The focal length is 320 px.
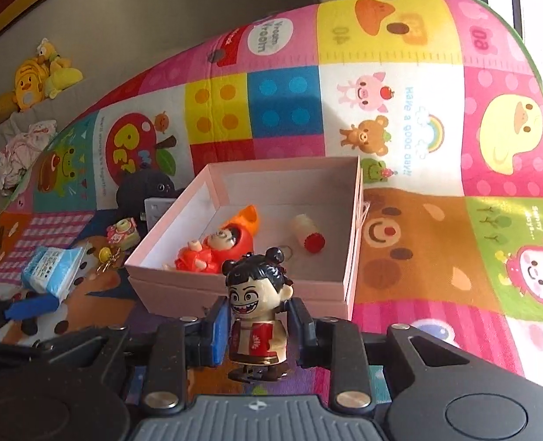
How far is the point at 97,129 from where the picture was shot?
51.4cm

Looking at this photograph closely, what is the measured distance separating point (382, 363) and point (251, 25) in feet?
1.70

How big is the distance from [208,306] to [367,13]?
17.02 inches

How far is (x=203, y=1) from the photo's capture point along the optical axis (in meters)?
1.05

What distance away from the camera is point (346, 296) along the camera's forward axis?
0.23m

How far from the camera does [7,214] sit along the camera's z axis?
22.56 inches

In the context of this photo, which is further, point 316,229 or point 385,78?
point 385,78

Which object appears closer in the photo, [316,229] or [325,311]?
[325,311]

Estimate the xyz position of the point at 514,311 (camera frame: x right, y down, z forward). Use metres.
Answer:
(0.266, 0.097, 0.272)

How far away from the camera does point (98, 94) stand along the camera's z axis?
3.596ft

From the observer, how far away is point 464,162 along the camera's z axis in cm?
40.9

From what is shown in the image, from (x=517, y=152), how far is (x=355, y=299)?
0.36 metres

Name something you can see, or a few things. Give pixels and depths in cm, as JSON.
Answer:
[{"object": "small red-capped cylinder", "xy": [308, 234], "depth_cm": 34.6}, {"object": "colourful play mat", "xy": [450, 238], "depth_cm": 35.0}]

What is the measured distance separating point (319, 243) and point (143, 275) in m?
0.18

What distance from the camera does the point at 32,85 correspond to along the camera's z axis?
1.19 meters

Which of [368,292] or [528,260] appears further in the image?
[528,260]

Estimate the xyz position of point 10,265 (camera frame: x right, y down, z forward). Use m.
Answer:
(-0.481, 0.081, 0.455)

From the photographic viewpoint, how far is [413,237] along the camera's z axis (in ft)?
1.10
